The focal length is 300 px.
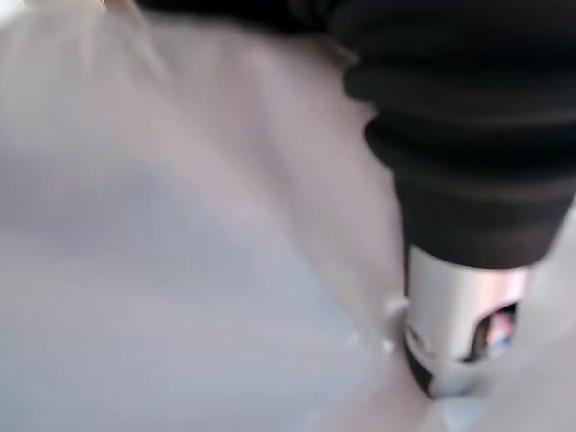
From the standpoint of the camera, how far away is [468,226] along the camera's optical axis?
0.15 meters

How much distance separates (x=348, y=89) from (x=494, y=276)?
0.13m

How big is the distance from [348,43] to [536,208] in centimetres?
11.9

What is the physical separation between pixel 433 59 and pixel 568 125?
6.2 cm

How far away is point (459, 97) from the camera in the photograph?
0.388 feet

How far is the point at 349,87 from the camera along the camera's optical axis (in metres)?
0.16

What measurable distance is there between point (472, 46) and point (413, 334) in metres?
0.18

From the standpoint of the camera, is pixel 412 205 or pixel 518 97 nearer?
pixel 518 97

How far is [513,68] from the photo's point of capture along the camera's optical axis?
0.358ft

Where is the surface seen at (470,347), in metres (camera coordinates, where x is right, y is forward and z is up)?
(0.123, 0.191, -0.088)

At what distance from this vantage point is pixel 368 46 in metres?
0.14

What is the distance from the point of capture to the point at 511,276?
0.16 m

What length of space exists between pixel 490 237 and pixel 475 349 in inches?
3.66

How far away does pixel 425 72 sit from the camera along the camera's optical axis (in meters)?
0.12

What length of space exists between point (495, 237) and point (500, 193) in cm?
2.9

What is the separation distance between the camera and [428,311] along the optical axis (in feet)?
0.63

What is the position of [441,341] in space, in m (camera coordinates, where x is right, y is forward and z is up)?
(0.105, 0.196, -0.086)

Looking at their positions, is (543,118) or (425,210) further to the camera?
(425,210)

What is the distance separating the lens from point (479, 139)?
129mm

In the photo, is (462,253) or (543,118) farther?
(462,253)

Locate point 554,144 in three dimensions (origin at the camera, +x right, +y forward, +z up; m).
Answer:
(0.114, 0.125, 0.031)
